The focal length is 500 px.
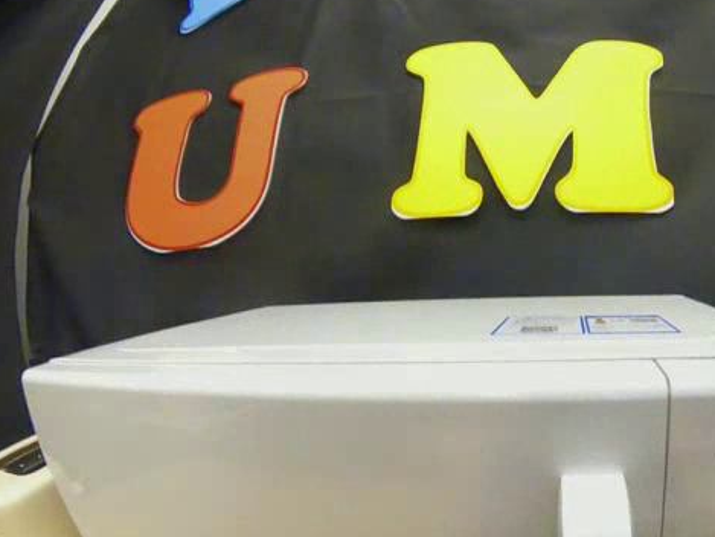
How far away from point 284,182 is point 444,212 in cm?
21.7

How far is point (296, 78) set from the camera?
0.647 m

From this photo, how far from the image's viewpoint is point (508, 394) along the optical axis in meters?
0.120

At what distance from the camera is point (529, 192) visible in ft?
1.736

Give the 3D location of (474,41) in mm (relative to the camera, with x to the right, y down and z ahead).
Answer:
(112, -343, 581)

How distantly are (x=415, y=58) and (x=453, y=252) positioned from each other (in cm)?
30.4

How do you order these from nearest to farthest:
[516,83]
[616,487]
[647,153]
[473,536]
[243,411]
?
[616,487], [473,536], [243,411], [647,153], [516,83]

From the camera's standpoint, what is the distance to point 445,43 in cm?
59.4

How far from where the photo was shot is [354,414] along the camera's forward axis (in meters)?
0.137

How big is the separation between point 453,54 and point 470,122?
124mm

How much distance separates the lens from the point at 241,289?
2.039 ft

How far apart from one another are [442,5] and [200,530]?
70.0cm

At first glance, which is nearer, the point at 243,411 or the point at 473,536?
the point at 473,536

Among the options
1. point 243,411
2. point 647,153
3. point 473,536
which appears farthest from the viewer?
point 647,153

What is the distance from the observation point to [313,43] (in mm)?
653

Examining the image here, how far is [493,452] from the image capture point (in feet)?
0.401

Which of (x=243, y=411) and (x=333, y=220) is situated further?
(x=333, y=220)

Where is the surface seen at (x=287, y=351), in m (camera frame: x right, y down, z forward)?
(-0.028, 0.033, 0.182)

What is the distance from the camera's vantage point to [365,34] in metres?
0.631

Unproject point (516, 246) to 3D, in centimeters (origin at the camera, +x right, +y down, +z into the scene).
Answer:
(17.6, -2.9, 52.8)

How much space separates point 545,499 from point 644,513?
0.102 ft

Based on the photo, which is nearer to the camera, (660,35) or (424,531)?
(424,531)

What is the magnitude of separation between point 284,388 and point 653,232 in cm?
48.7
